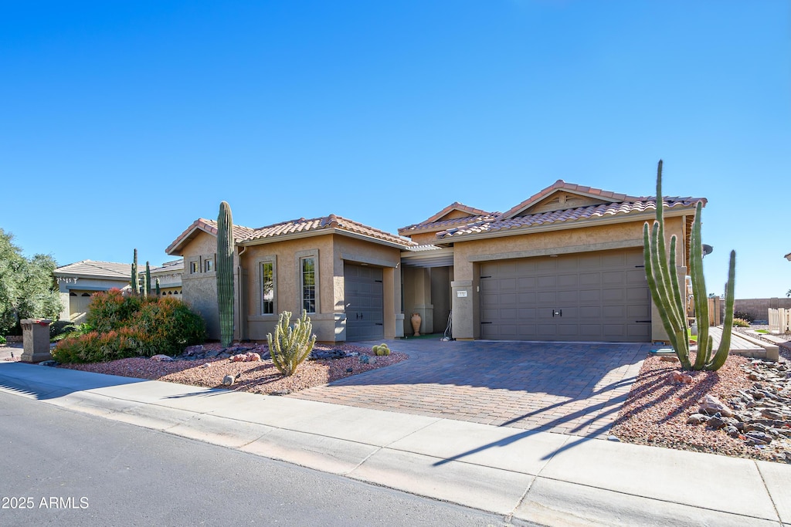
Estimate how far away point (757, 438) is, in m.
5.188
